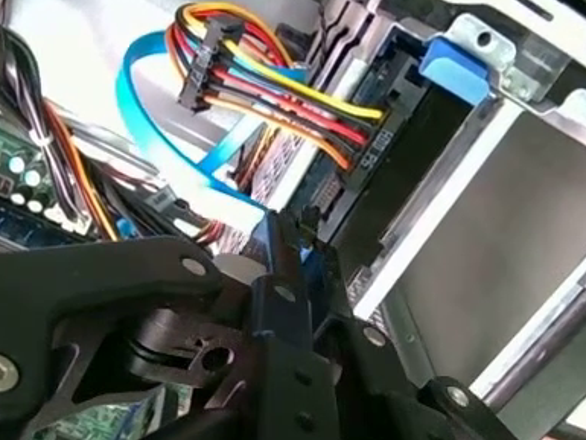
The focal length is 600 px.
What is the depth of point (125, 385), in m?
0.106
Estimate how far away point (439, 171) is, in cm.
16.3
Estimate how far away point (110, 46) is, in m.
0.292
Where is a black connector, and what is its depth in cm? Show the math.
Location: (222, 29)
Edge pixels: (192, 111), (229, 16)
Size in pixels = √((229 − 192)² + (111 − 16)²) = 102 px
Actual size ≈ 2.5 cm
Depth = focal length × actual size / size in pixels = 600 × 2.5 / 102 = 14.7 cm
